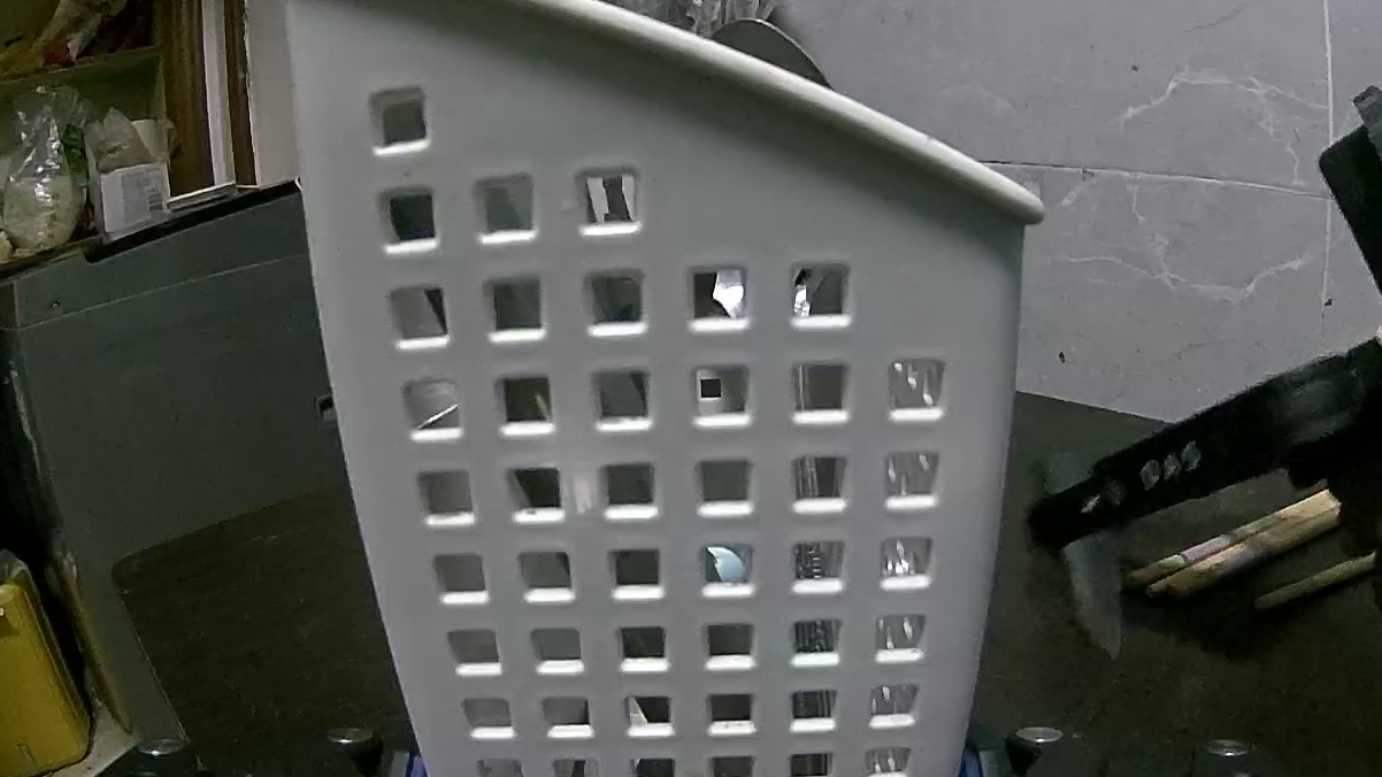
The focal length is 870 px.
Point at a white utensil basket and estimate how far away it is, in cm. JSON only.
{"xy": [663, 433], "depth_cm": 8.4}
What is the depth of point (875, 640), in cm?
9.4
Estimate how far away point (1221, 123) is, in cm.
37.1
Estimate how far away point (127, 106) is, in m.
1.351
